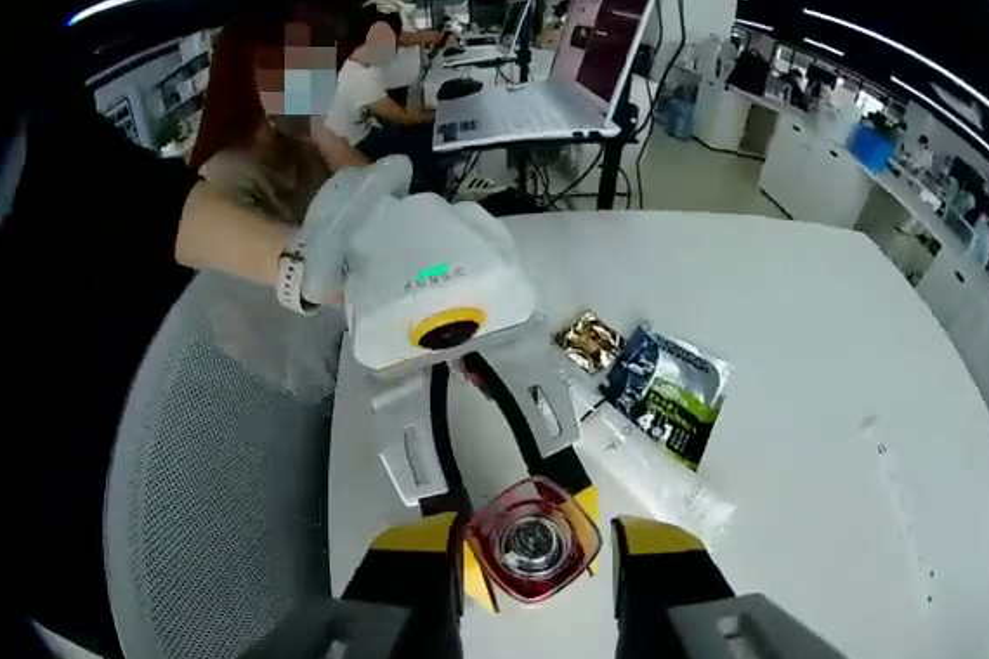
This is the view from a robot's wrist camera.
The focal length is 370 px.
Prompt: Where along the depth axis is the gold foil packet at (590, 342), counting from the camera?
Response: That's 0.370 meters.

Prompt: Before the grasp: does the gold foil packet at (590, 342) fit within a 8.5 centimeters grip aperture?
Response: yep

